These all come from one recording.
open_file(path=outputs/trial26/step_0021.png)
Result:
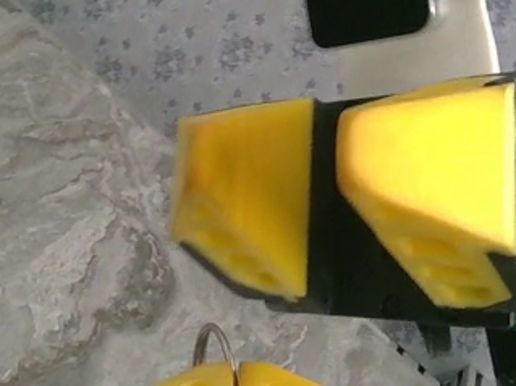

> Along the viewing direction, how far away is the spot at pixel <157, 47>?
Roughly 0.739 m
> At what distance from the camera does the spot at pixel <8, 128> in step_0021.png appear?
Roughly 0.542 m
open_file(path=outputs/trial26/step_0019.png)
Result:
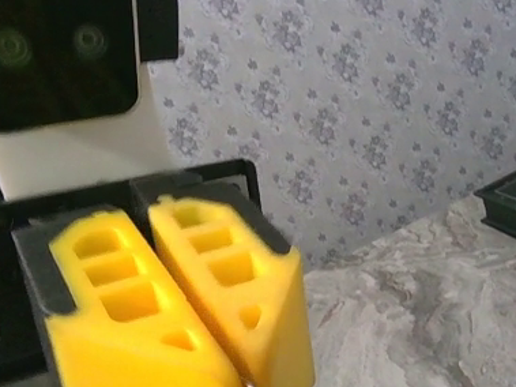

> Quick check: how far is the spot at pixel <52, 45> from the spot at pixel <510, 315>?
Roughly 0.482 m
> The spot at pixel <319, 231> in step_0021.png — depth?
Roughly 0.186 m
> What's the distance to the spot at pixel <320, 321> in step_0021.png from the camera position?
Roughly 0.618 m
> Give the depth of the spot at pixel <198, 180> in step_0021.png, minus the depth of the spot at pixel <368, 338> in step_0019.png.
-0.406 m
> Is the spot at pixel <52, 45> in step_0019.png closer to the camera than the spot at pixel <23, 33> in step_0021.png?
Yes
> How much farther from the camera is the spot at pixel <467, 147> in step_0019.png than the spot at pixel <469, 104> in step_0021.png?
0.654 m
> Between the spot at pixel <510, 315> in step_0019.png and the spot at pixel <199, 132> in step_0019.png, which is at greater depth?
The spot at pixel <199, 132> in step_0019.png
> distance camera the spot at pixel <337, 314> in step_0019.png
Roughly 0.604 m
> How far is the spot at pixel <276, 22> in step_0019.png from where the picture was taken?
Roughly 0.684 m
